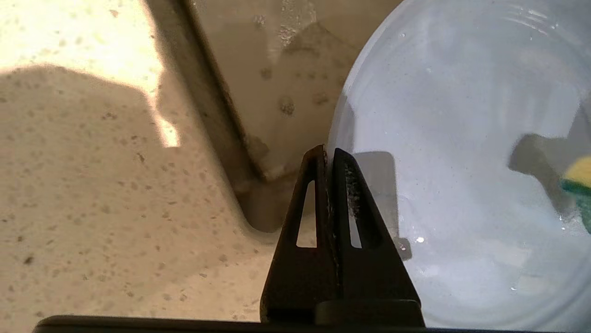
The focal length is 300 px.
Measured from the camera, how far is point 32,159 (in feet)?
0.447

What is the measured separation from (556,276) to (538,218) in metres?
0.035

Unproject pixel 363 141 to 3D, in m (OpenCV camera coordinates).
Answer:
(0.032, -0.014, 0.142)

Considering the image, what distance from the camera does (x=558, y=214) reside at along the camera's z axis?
179mm

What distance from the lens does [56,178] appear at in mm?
138

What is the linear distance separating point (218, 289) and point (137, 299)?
0.038m

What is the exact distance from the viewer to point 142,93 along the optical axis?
144 mm

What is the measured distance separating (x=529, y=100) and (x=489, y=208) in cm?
6.3

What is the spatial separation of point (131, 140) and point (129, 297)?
75mm

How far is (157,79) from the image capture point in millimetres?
145

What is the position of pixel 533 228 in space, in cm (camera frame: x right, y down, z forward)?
(14.1, 3.4, 17.6)

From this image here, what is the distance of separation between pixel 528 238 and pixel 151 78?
0.226m

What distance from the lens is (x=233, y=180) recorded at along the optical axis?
0.526 ft

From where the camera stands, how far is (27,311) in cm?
13.7

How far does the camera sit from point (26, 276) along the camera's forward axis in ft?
0.448

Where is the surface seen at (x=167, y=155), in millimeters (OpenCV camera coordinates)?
(-63, -7, 146)

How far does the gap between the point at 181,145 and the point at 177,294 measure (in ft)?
0.240

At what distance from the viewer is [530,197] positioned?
0.175m
